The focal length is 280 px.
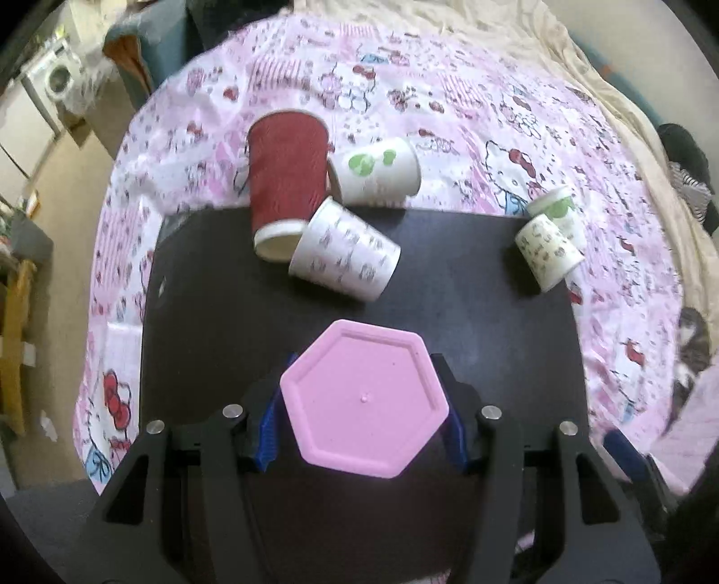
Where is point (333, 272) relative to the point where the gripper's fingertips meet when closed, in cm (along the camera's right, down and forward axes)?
(-2.0, -4.7, 7.6)

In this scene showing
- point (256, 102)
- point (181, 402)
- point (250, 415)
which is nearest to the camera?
point (250, 415)

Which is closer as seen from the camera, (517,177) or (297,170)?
(297,170)

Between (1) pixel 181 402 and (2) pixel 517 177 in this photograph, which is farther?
(2) pixel 517 177

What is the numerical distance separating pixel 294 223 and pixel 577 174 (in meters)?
0.508

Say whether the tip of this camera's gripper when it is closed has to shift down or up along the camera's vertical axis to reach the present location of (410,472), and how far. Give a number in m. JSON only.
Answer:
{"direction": "down", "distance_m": 0.130}

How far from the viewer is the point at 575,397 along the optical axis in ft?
0.805

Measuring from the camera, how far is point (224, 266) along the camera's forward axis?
23.9 cm

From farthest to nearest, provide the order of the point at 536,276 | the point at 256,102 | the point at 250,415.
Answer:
the point at 256,102
the point at 536,276
the point at 250,415

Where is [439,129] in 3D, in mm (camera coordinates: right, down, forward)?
(117, -234, 351)

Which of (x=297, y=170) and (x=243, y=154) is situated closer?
(x=297, y=170)

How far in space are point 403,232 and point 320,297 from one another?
11.1 cm

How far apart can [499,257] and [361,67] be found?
0.398 meters

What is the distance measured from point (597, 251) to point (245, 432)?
18.74 inches

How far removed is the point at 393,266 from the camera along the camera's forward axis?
0.210 metres

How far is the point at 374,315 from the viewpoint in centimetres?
24.7

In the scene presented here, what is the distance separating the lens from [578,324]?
280 mm

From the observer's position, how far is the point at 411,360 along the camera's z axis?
0.082 m

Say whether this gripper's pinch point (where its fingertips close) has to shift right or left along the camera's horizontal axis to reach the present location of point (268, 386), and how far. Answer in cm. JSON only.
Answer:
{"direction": "left", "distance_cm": 3.1}

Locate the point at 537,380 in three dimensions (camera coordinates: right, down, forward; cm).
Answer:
(19.5, 10.3, 24.9)

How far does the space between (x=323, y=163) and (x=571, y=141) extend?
559 mm

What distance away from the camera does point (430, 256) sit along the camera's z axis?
0.918 ft

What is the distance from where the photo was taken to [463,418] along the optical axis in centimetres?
7.1

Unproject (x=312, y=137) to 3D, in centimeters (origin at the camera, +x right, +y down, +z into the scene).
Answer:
(-4.4, -13.9, 22.7)

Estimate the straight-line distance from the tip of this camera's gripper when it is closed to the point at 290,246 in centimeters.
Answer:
12.1

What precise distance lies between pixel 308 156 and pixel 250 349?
0.175 metres

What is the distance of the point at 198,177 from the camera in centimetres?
25.7
